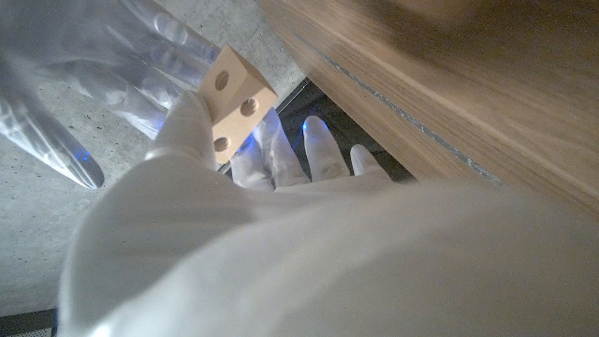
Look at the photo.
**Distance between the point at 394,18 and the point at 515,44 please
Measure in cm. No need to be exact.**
approx 9 centimetres

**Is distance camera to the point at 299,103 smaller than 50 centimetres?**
No

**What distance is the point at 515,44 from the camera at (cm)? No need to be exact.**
It's about 11 centimetres away.

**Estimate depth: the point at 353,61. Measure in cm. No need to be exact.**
Depth: 31 centimetres.

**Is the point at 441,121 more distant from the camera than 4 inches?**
Yes

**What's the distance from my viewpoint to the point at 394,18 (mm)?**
Close to 177 millimetres.

